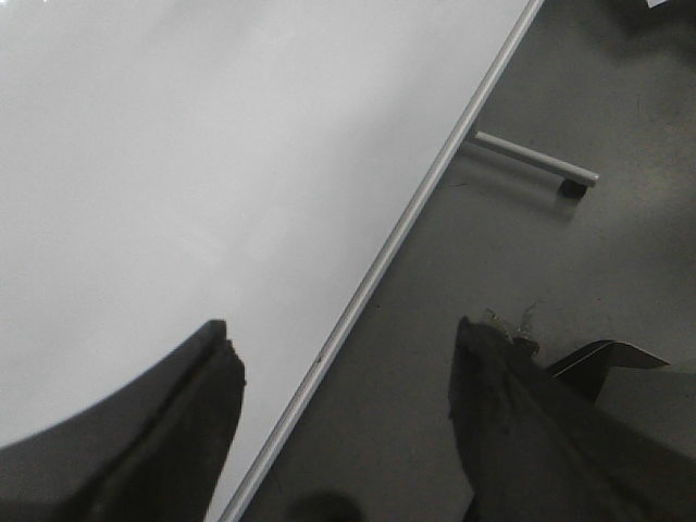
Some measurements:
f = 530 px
the spot at (480,423) camera depth (mm): 105
camera depth of the spot at (332,20) (mm): 412
dist the spot at (637,108) to the spot at (529,22) (mm): 853
the spot at (637,108) depth estimate (mm): 1255
depth at the spot at (586,348) (mm): 1002
true distance the spot at (586,348) to the spot at (332,20) (mm): 835
the spot at (1,327) z-depth (mm): 303
the spot at (529,22) depth estimate (mm): 558
